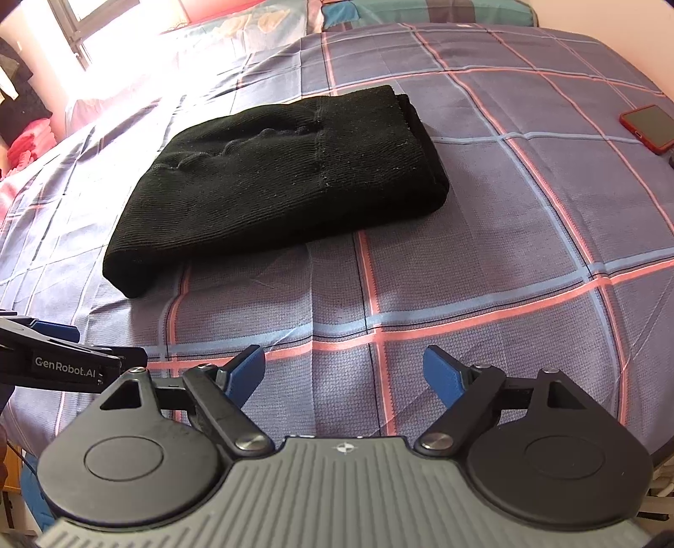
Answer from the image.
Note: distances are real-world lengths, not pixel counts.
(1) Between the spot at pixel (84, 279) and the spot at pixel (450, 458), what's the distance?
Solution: Around 389 mm.
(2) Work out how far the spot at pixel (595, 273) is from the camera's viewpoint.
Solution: Around 171 mm.
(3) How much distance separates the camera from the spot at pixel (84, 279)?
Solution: Around 269 mm.
